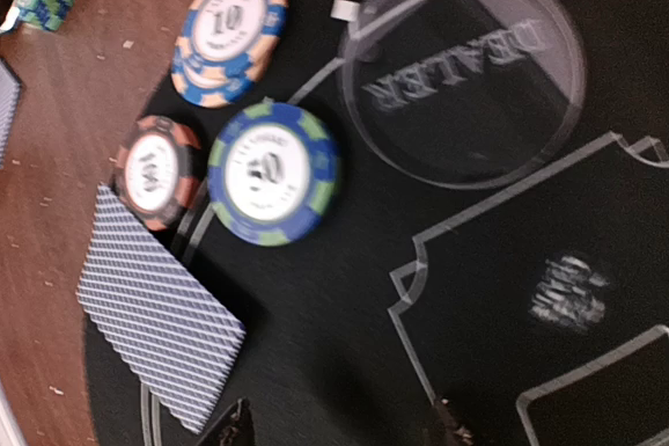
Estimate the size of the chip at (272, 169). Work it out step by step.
Real span ≈ 3.9 cm
Endpoints: (257, 243), (286, 105)
Span in pixels = √((286 - 257)² + (243 - 105)²) = 141 px
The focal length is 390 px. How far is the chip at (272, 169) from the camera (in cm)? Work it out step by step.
Depth = focal length × real span / span in pixels = 390 × 3.9 / 141 = 10.8 cm
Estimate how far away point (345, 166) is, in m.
0.10
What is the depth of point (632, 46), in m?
0.08
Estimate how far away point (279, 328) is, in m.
0.11
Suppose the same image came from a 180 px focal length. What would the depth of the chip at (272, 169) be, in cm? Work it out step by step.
Depth = focal length × real span / span in pixels = 180 × 3.9 / 141 = 5.0 cm
